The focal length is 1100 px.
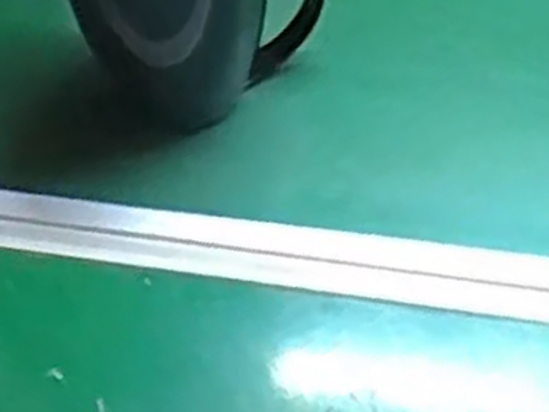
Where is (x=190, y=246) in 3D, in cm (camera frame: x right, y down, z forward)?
(-5.2, 2.5, 67.8)

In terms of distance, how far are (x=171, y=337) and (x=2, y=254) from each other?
12.9cm

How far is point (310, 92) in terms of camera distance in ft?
2.489

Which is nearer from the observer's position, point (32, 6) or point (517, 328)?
point (517, 328)

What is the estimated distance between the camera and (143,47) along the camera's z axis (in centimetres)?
70.5

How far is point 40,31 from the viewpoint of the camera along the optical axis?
849 mm

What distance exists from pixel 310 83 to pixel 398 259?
0.161 m

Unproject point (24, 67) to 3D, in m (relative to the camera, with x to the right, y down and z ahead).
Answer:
(-0.192, -0.106, 0.841)

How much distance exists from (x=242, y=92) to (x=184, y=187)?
0.254 feet

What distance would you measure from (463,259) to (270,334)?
0.413 ft

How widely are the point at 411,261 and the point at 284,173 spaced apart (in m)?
0.117

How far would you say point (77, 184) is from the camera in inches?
28.35

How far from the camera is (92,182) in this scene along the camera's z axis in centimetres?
73.3

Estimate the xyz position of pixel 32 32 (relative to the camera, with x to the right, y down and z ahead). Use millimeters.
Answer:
(-187, -134, 850)

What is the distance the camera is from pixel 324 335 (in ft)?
2.085

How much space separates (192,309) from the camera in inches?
25.59

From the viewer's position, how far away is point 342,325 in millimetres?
642

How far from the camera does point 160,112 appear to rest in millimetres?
736

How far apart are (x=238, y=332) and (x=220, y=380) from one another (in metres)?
0.031
